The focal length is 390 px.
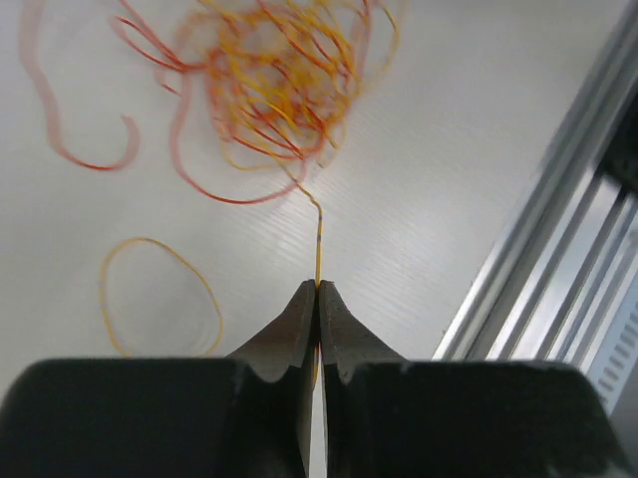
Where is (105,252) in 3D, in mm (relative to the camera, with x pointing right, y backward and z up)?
(-135, -266, -2)

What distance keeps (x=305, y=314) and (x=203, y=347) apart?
0.189 meters

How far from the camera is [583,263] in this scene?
32.5 centimetres

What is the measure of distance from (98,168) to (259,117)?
11.5 centimetres

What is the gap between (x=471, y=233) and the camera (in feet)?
1.013

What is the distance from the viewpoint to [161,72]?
27.3 cm

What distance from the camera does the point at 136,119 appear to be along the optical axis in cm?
27.0

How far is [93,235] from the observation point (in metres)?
0.265

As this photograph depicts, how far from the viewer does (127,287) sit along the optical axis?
10.55 inches

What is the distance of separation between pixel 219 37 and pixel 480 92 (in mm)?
207

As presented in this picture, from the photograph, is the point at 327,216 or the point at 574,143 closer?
the point at 327,216

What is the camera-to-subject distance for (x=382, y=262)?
11.68 inches

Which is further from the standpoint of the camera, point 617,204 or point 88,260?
point 617,204

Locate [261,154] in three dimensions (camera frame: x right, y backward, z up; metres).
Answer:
(-0.032, -0.283, 0.068)

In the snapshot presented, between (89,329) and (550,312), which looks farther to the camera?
(550,312)

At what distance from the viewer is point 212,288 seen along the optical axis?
0.277 meters

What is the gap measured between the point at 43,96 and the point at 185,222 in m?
0.123
